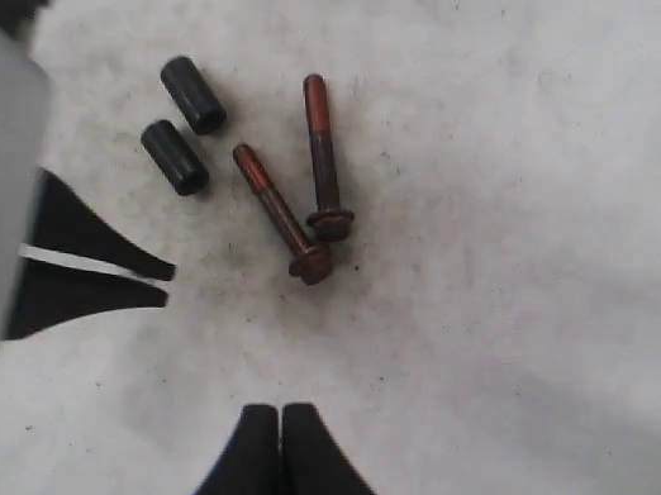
How long is the sleeves at (x=175, y=156) in reality (cm)? Round it.
Answer: 4 centimeters or so.
what is distance of the sleeves at (x=175, y=156) to the camera
Report lengths in cm. Round it.
Answer: Depth: 29 centimeters.
Between the sleeves at (x=175, y=156) and the bolts at (x=279, y=215), what's the distance (cm)? Round it.
Answer: About 6 centimeters.
